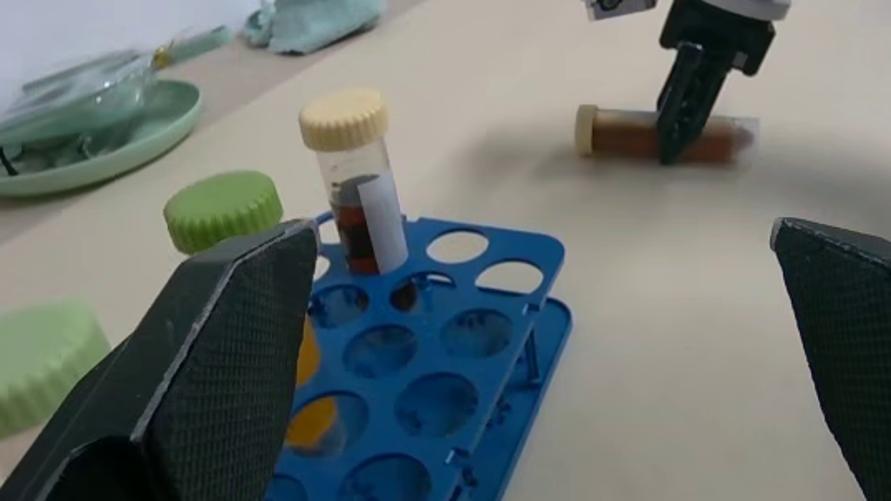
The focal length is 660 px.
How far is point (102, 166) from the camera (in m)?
0.49
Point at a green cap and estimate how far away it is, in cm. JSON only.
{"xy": [238, 203], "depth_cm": 19.8}
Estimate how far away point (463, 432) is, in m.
0.20
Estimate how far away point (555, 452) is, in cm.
24.6
